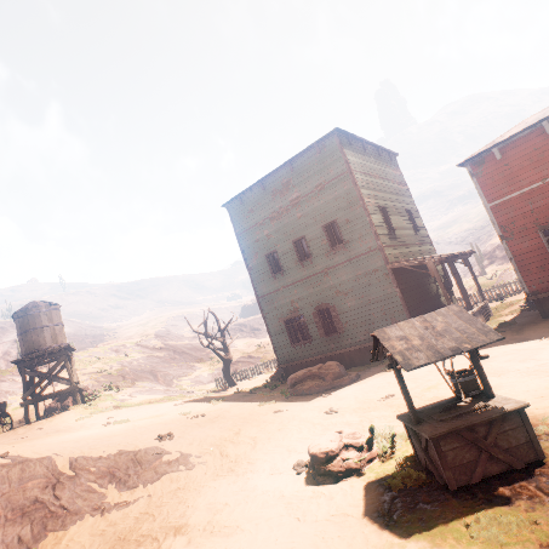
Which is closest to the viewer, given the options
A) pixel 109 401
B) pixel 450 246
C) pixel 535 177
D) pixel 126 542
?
pixel 126 542

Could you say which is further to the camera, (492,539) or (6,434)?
(6,434)

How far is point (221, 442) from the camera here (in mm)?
11099

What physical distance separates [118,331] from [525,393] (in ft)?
231

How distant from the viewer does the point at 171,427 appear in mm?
13533

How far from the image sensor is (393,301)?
18.1m

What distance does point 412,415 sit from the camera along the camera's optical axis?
21.0 feet

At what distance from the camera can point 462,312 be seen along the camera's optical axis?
6537 millimetres

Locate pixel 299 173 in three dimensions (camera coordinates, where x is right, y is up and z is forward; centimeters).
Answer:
(128, 533, 2037)

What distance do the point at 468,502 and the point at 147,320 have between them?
248ft

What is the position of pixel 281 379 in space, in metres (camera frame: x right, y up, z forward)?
(0.36, -6.37, 23.93)

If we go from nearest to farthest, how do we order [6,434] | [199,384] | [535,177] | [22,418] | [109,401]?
[535,177], [6,434], [109,401], [22,418], [199,384]

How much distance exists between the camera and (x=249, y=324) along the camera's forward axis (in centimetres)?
6664

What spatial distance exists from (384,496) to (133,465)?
7106mm

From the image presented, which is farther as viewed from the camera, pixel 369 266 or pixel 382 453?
pixel 369 266

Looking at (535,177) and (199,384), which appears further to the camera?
(199,384)

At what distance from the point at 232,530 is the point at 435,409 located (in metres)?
3.98

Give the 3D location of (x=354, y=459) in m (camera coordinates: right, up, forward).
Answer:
(1.45, -3.42, 7.43)

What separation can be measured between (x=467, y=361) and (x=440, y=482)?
7930 mm

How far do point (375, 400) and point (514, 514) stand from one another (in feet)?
24.9

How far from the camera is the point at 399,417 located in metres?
7.00

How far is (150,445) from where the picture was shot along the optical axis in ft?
36.9

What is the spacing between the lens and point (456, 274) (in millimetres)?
19148
